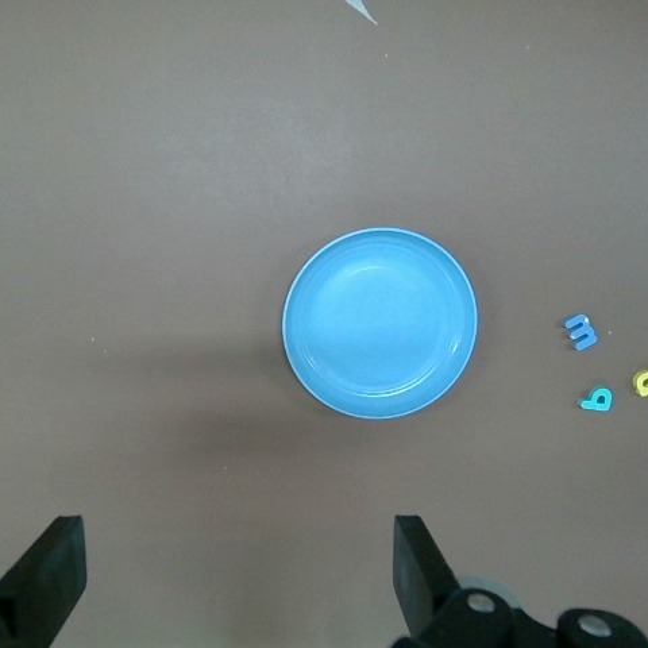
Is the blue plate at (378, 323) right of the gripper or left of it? right
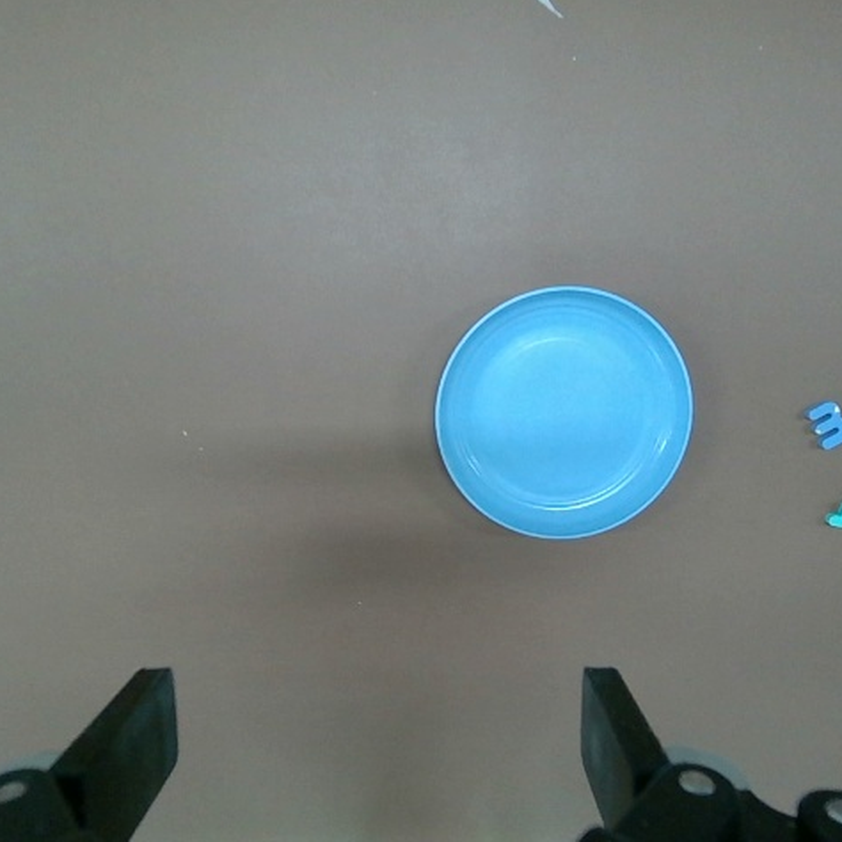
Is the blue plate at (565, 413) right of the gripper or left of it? right
